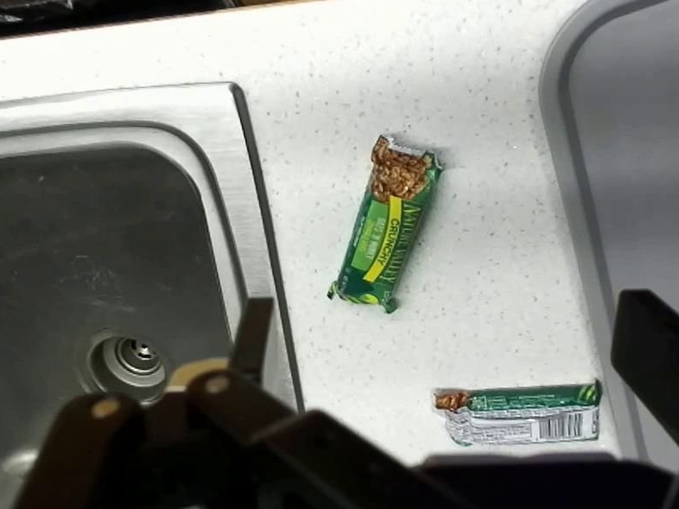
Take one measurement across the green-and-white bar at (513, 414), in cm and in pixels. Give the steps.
Actual size ≈ 11.6 cm
Endpoints: (445, 419), (598, 410)
Size in pixels = √((598 − 445)² + (419 − 410)²) = 153 px
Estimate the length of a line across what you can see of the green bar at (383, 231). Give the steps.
Actual size ≈ 11.9 cm
Endpoints: (359, 304), (411, 149)
Size in pixels = √((411 − 359)² + (304 − 149)²) = 163 px
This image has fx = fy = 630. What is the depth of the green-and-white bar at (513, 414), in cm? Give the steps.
Depth = focal length × actual size ÷ size in pixels = 630 × 11.6 ÷ 153 = 47.8 cm
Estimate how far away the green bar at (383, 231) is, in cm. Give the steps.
Depth = focal length × actual size ÷ size in pixels = 630 × 11.9 ÷ 163 = 46.0 cm
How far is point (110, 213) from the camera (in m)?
0.612
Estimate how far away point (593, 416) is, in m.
0.486
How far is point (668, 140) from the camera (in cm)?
40.3
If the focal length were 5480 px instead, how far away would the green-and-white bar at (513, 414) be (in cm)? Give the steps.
Depth = focal length × actual size ÷ size in pixels = 5480 × 11.6 ÷ 153 = 415.5 cm
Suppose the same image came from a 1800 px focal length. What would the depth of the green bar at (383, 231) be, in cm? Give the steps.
Depth = focal length × actual size ÷ size in pixels = 1800 × 11.9 ÷ 163 = 131.4 cm
